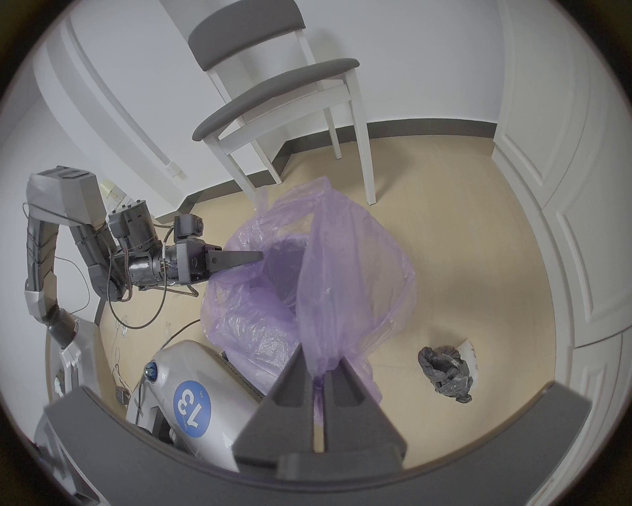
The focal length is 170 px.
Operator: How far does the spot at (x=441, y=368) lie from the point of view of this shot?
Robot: 200 millimeters
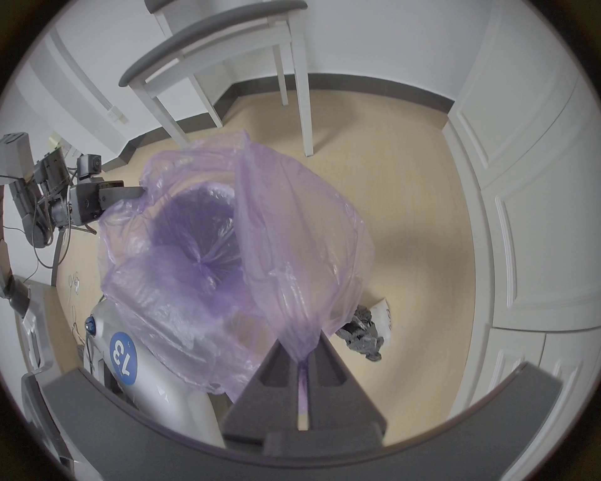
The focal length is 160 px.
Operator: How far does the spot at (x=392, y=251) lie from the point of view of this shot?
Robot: 399 millimeters
